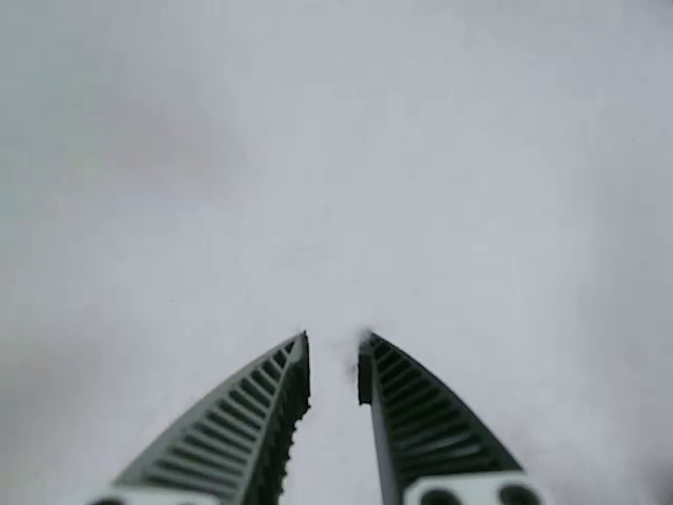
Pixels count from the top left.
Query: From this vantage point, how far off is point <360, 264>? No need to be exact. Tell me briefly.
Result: Depth: 23 cm.
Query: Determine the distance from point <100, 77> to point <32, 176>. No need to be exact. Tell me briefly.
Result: 5 cm
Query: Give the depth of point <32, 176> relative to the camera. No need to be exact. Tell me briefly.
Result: 21 cm, roughly.
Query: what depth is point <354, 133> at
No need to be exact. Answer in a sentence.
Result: Its depth is about 23 cm.
